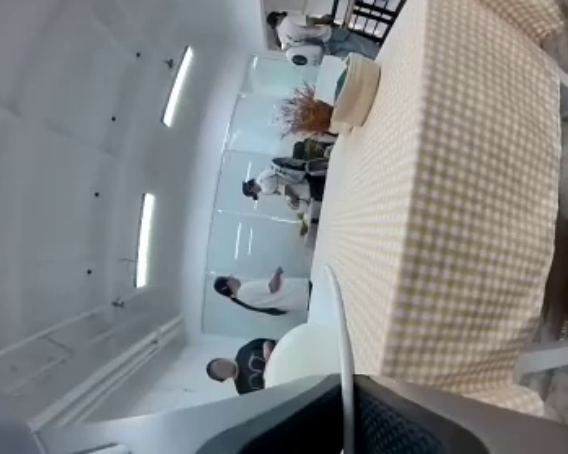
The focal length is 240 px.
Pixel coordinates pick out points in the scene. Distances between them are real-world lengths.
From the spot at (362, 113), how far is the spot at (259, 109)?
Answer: 419.9 cm
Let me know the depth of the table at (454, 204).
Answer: 28.7 cm
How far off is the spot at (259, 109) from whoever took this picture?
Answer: 435.8 cm
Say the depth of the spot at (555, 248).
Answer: 50.9 cm
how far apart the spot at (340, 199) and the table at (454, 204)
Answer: 57.2 cm
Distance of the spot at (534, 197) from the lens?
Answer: 27.8 cm
